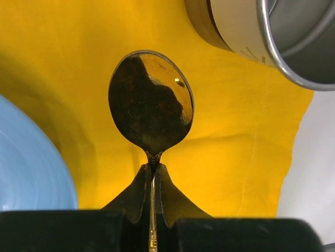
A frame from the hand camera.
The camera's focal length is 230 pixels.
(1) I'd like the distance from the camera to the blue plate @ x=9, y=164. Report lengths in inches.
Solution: 6.0 inches
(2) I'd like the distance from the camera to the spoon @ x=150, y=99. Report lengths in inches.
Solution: 4.8 inches
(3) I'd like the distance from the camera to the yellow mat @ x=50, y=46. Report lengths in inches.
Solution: 5.0 inches
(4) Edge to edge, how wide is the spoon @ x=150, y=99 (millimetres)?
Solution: 53 millimetres
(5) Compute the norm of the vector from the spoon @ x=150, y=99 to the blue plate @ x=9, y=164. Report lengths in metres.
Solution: 0.107 metres
